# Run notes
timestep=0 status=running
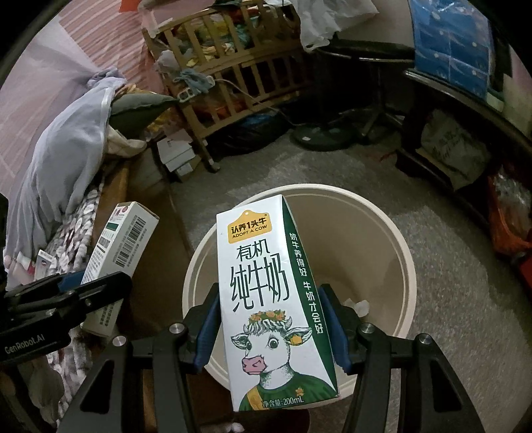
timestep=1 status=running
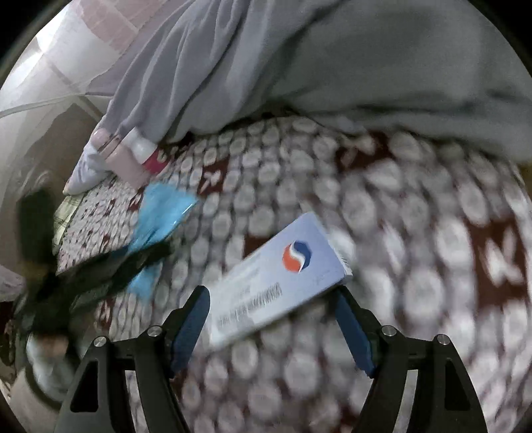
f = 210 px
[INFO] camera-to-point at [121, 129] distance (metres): 0.29
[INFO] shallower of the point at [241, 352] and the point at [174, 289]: point at [241, 352]
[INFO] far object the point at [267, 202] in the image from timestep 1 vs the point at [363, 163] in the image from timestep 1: point at [267, 202] in the image from timestep 1
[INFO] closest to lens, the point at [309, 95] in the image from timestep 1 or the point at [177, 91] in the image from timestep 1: point at [309, 95] in the image from timestep 1
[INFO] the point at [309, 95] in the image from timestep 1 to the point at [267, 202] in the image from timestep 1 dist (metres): 0.11
